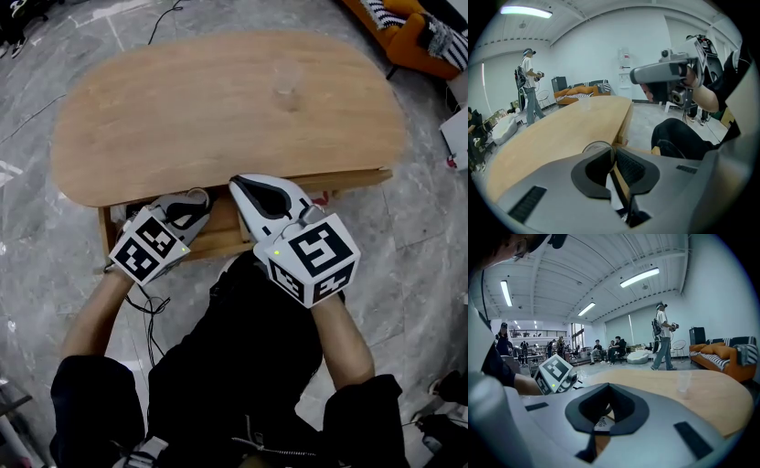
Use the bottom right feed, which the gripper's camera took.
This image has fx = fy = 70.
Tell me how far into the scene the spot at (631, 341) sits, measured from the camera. Seen from the camera, the spot at (631, 341) lies at a depth of 347 centimetres.
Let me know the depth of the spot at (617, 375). Looking through the camera, the spot at (617, 375) is about 54 centimetres away.
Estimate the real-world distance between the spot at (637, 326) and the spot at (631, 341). From the spot at (637, 326) to the spot at (631, 341) it is 81 centimetres.
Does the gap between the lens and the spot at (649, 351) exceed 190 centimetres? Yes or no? Yes
